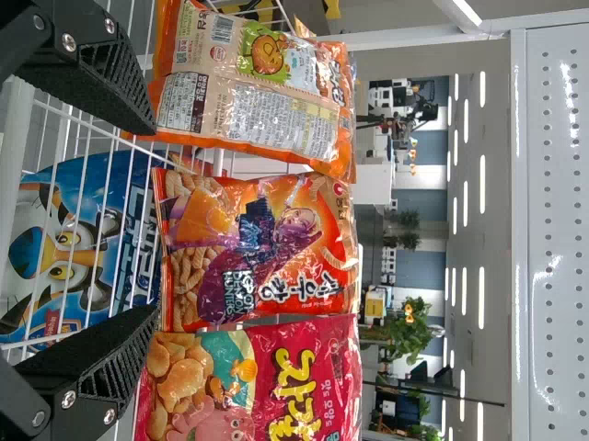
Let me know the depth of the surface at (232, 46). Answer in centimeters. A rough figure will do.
34 centimeters
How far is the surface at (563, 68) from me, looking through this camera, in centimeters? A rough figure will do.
37 centimeters
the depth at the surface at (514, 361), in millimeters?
343 millimeters
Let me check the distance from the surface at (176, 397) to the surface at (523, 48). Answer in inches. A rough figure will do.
19 inches
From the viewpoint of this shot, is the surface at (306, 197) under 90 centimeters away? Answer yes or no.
Yes
